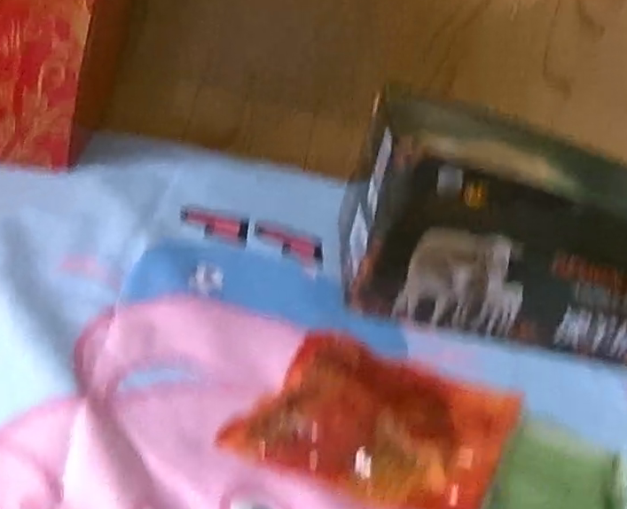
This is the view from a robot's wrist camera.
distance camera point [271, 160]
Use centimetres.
It's about 47.0 centimetres away.
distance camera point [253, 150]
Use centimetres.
It's about 46.8 centimetres away.
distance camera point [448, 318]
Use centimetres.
It's about 29.8 centimetres away.
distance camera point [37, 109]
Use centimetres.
It's about 34.1 centimetres away.
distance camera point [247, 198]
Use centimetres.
It's about 37.8 centimetres away.
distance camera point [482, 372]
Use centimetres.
It's about 27.9 centimetres away.
